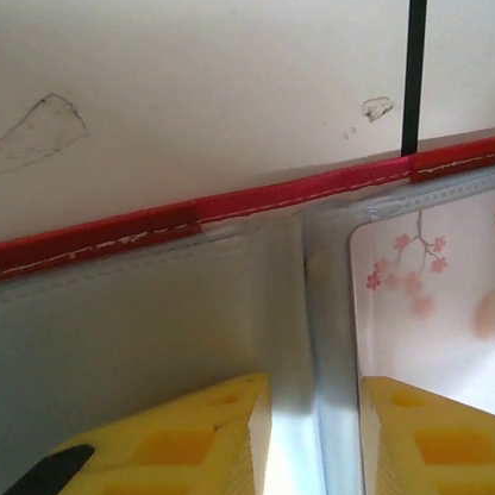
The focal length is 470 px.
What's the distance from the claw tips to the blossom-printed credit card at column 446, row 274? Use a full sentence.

The gap from the gripper tips to the blossom-printed credit card at column 446, row 274 is around 0.037 metres.

